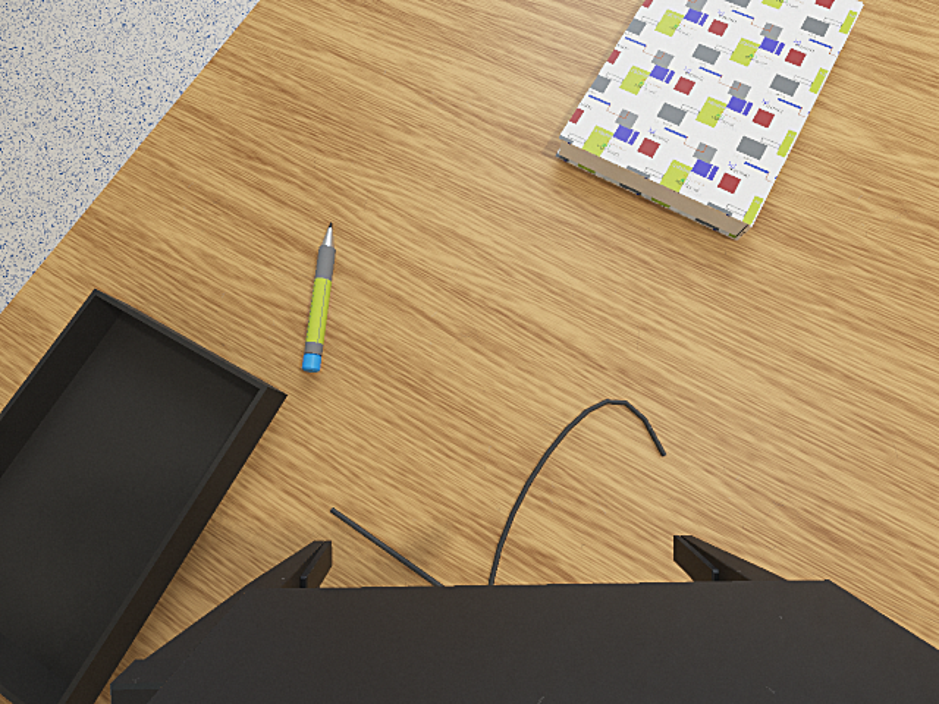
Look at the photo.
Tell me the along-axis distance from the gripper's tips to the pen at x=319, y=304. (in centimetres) 16.2
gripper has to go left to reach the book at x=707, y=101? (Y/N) N
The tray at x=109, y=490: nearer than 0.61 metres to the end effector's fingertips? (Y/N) Y
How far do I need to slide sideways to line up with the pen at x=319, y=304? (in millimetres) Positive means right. -97
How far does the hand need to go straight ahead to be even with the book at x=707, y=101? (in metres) 0.173
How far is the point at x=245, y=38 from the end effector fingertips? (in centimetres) 40.3
